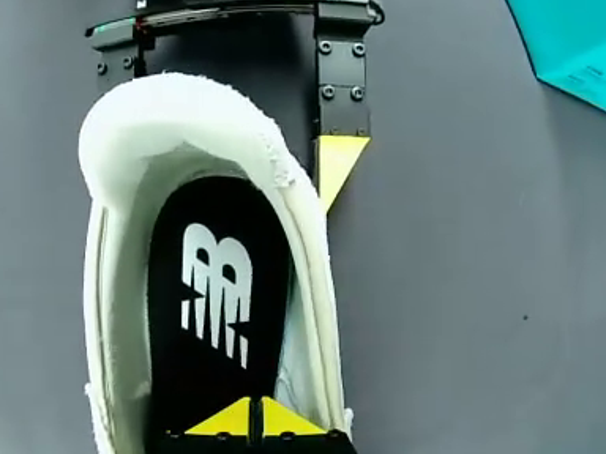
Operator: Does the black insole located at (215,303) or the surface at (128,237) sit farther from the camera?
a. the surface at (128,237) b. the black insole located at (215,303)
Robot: b.
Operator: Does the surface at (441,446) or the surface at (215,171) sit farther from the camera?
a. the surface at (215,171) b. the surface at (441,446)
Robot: b.
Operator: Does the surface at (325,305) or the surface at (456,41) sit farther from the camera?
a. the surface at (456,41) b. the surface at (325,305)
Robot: a.
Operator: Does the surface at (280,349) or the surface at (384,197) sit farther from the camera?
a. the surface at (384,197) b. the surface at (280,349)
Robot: a.
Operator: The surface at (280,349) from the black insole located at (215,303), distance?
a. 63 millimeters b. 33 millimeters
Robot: b.
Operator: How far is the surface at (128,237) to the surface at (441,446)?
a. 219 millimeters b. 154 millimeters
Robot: a.
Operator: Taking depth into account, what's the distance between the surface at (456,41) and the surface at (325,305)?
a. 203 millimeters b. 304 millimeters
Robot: a.
